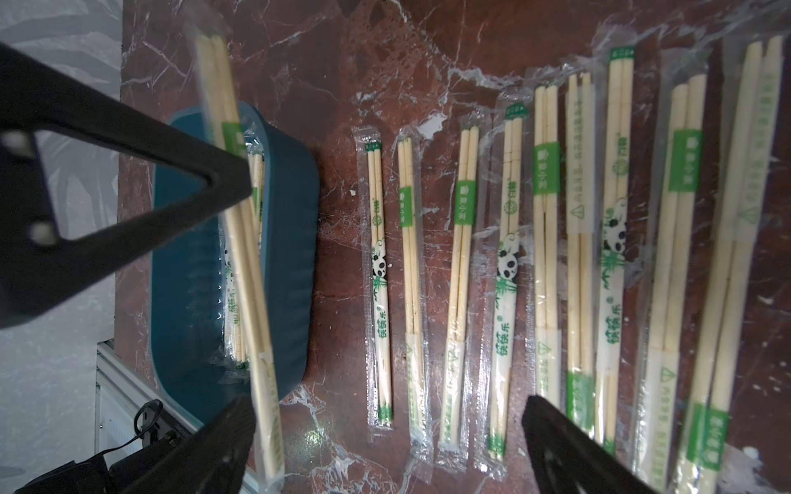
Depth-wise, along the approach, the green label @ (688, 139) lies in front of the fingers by 7.4cm.
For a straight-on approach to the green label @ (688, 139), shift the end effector 13.8cm to the right and 7.3cm up.
